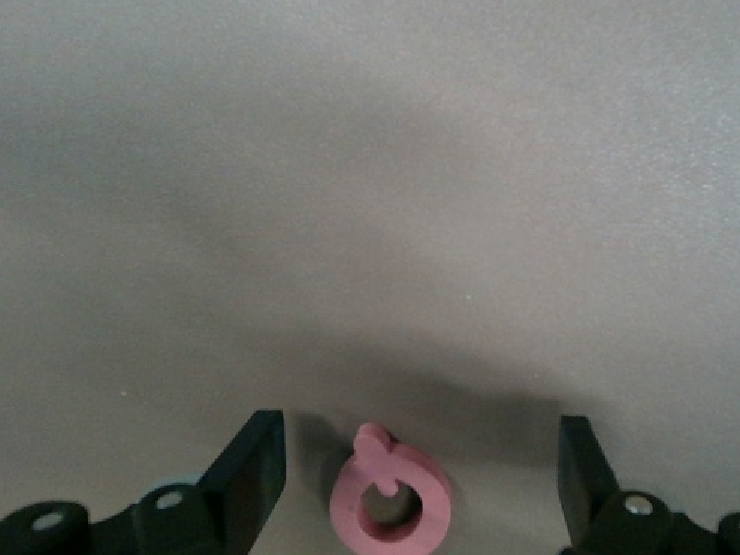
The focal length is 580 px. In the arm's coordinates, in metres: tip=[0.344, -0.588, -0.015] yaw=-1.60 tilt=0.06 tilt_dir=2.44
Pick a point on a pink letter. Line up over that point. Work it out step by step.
Pink letter: pixel (390, 513)
Spot straight below the gripper: (421, 453)
Error right in the picture ≈ -0.008 m
Error up in the picture ≈ -0.013 m
Picture right, in the arm's axes = (cos(yaw), sin(yaw)) = (cos(-1.60), sin(-1.60)) = (-0.029, -1.000)
Picture up, in the arm's axes = (-sin(yaw), cos(yaw)) = (1.000, -0.029)
Move = error right × picture right + error up × picture up = -0.008 × (-0.029, -1.000) + (-0.013) × (1.000, -0.029) = (-0.013, 0.008) m
New position = tip + move = (0.344, -0.588) + (-0.013, 0.008) = (0.331, -0.580) m
Length of the move = √((-0.013)² + 0.008²) = 0.015 m
Lined up before the move (within 0.02 m)? 0.015 < 0.02, so yes
